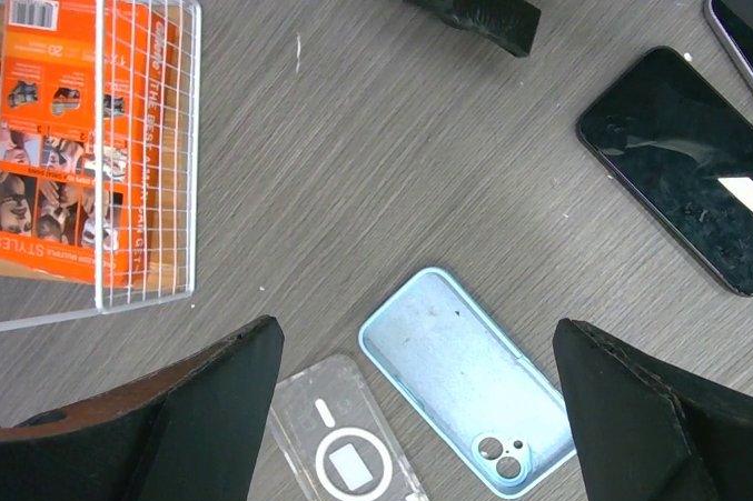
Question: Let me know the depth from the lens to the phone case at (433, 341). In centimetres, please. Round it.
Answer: ~32 cm.

